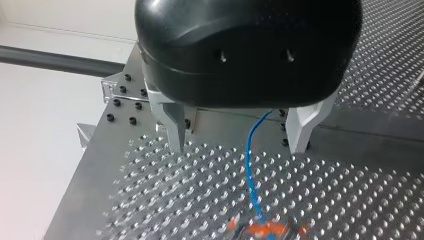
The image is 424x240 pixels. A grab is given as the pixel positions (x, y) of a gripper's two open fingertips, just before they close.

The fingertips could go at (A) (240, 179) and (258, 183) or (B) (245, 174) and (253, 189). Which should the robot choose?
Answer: A

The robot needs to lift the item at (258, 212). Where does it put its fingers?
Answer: [[236, 170], [258, 172]]

